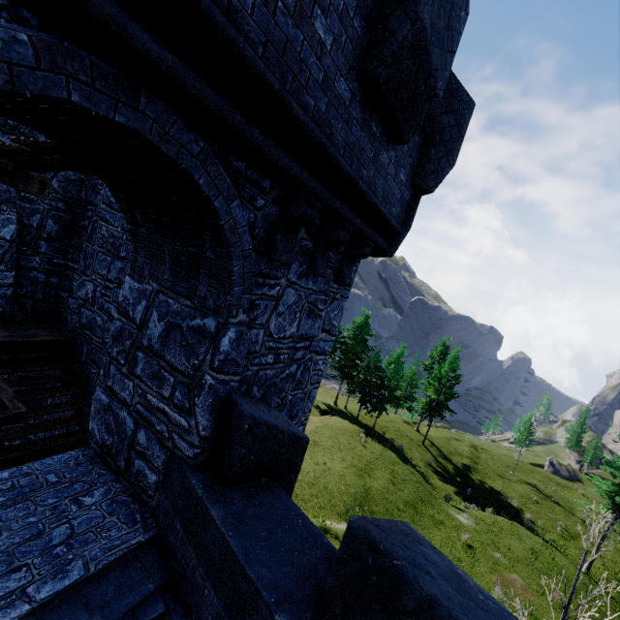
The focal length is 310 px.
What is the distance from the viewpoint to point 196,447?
3.66m

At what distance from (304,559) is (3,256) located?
9.56 metres

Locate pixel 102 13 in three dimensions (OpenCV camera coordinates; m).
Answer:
(-1.06, -1.51, 1.57)

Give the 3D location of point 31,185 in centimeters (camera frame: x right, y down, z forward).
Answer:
(-263, -117, 292)

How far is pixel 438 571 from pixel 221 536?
191 centimetres

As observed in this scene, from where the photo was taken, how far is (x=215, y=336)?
3580mm

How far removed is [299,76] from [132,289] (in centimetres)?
350

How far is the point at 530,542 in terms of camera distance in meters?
24.0

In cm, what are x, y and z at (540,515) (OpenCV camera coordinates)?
(2339, 2093, 3152)

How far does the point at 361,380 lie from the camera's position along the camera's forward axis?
36250 millimetres

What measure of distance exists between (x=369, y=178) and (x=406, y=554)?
4.19 meters

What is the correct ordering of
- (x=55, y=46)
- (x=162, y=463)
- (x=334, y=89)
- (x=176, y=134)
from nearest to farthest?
1. (x=55, y=46)
2. (x=176, y=134)
3. (x=334, y=89)
4. (x=162, y=463)

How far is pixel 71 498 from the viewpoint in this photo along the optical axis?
3.88 m

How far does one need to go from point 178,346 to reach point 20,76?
2816 mm

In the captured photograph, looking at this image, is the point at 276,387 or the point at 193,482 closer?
the point at 193,482

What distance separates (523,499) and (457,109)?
42512 millimetres

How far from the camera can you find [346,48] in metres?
3.09

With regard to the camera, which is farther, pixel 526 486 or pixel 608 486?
pixel 526 486

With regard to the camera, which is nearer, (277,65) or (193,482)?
(277,65)

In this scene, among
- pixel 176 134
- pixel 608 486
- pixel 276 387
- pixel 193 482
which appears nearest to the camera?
pixel 176 134

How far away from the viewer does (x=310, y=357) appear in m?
5.71

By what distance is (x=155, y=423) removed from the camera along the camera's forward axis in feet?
13.2

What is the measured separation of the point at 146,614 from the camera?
9.88ft
